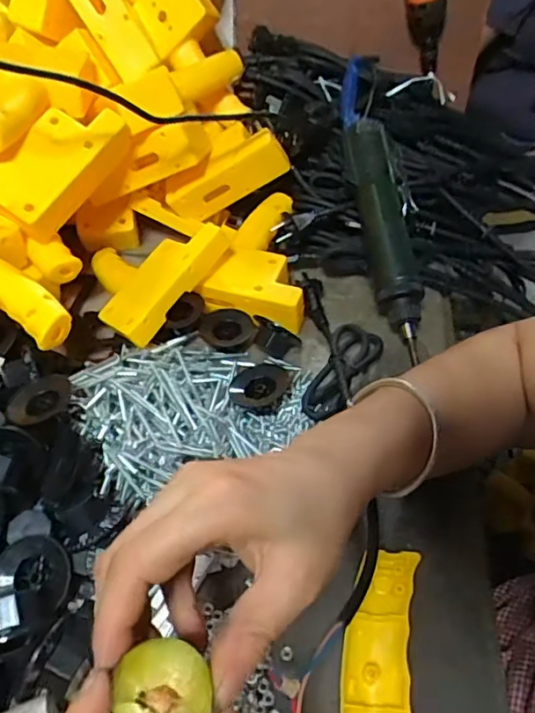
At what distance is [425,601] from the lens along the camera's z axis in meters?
0.353

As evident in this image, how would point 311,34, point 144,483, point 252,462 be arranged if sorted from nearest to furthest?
point 252,462 → point 144,483 → point 311,34

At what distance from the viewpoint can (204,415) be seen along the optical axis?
43.4 centimetres

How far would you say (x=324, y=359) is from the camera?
507 millimetres

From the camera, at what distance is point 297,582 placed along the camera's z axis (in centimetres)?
22.3

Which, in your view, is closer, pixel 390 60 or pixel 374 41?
pixel 390 60

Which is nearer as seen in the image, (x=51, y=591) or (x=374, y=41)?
(x=51, y=591)

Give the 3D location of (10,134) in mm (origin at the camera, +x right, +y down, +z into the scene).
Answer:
(-208, -180, 455)

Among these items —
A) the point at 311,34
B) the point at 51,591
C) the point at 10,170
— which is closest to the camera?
the point at 51,591

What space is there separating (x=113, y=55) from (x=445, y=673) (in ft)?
1.913

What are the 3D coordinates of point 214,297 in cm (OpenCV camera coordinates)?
(-5.0, -5.6, 53.0)

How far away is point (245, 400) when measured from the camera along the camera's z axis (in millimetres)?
436

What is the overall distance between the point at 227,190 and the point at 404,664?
0.447 meters

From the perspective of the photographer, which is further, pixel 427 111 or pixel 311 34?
pixel 311 34

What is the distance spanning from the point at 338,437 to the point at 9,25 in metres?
0.558

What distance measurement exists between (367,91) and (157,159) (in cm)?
25.7

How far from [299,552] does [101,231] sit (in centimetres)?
46.7

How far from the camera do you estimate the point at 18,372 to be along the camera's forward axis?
0.440 metres

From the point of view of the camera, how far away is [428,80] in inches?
25.15

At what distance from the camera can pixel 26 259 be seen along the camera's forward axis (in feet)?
1.661

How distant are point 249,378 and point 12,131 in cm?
27.8

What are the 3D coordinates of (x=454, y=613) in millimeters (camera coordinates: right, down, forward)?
(116, 160, 350)

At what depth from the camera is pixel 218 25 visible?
24.84 inches
